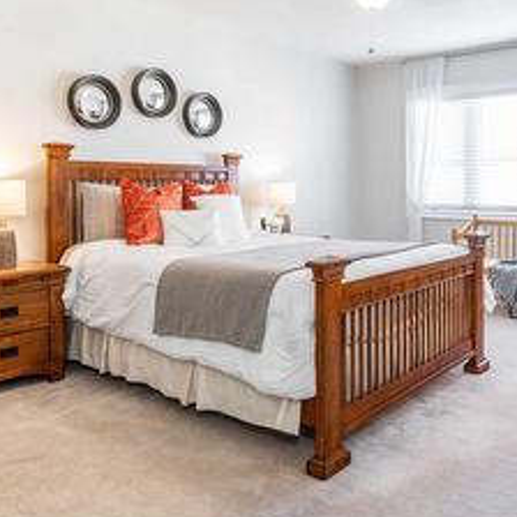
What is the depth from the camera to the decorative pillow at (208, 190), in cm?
414.8
